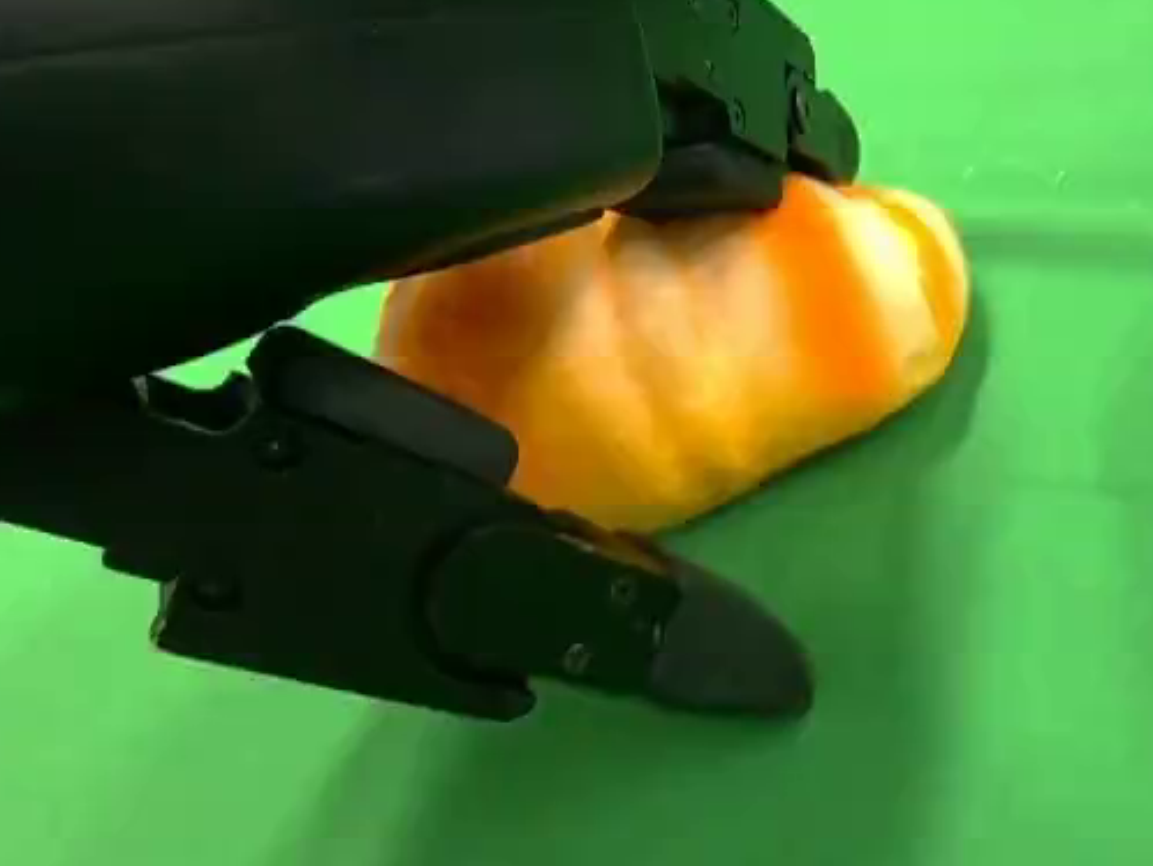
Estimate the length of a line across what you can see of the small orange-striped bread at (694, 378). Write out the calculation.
Physical size ≈ 4.4 cm
Endpoints: (644, 223), (733, 498)
Size in pixels = √((733 − 644)² + (498 − 223)²) = 289 px
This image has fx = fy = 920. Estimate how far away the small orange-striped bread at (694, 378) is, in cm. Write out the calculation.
Distance = focal length × physical size ÷ size in pixels = 920 × 4.4 ÷ 289 = 14.0 cm
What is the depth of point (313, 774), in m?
0.14
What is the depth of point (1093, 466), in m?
0.13
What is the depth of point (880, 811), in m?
0.10
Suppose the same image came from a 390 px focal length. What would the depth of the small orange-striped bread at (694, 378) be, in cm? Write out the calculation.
Distance = focal length × physical size ÷ size in pixels = 390 × 4.4 ÷ 289 = 5.9 cm
